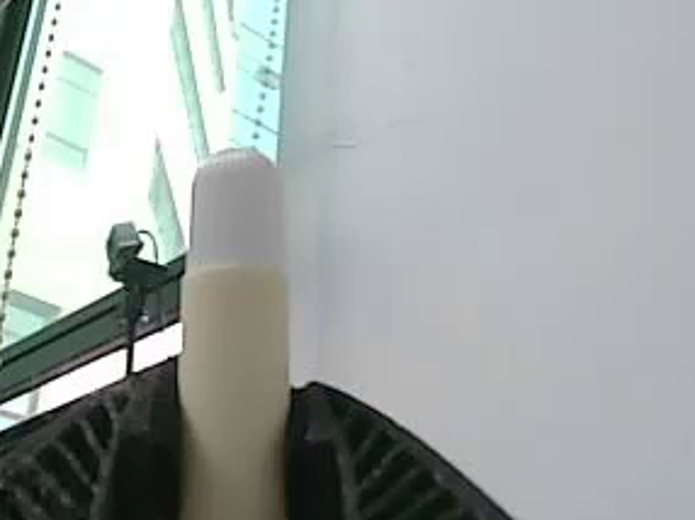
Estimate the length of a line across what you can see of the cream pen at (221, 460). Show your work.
Physical size ≈ 1.2 cm
Edges: (181, 460), (283, 460)
Size in the image = 283 − 181 = 102 px
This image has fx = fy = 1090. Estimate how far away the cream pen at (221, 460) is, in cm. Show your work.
Distance from the camera = focal length × physical size ÷ size in the image = 1090 × 1.2 ÷ 102 = 12.8 cm
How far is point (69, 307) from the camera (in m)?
1.267
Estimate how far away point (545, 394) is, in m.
0.598
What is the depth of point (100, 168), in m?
1.352
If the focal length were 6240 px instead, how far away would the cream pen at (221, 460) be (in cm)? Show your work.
Distance from the camera = focal length × physical size ÷ size in the image = 6240 × 1.2 ÷ 102 = 73.4 cm
